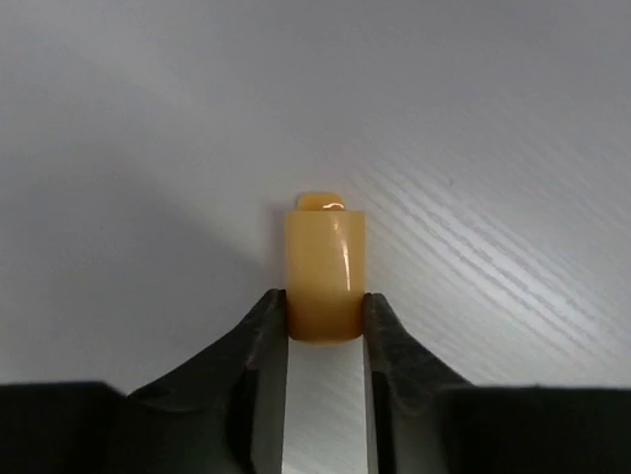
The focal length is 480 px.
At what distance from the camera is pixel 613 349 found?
0.157m

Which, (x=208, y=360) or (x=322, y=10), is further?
(x=322, y=10)

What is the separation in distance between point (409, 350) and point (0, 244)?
122mm

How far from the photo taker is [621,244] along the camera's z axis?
6.12 inches

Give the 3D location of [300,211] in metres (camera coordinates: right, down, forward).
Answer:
(-0.004, -0.007, 0.142)

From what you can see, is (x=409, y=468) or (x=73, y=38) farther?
(x=73, y=38)

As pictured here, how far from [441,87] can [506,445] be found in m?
0.136

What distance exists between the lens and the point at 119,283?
146mm

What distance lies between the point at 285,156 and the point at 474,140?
60 millimetres

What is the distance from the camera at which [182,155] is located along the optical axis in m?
0.146

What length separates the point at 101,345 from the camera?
0.147 m

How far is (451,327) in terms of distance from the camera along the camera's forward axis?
0.153 metres

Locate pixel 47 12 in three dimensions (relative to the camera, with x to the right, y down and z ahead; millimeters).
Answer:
(-76, -63, 142)

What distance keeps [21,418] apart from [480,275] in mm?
140

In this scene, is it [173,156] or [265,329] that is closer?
[265,329]

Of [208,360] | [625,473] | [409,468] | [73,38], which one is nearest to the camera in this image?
[625,473]

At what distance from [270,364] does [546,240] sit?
0.102 metres

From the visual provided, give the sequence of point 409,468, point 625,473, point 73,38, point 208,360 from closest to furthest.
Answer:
point 625,473 → point 409,468 → point 208,360 → point 73,38

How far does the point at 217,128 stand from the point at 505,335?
0.113 metres

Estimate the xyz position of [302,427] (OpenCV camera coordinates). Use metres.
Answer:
(-0.004, 0.061, 0.152)

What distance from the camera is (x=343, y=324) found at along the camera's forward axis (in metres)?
0.141

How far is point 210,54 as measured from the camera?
145 mm

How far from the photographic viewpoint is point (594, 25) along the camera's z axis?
0.151 meters
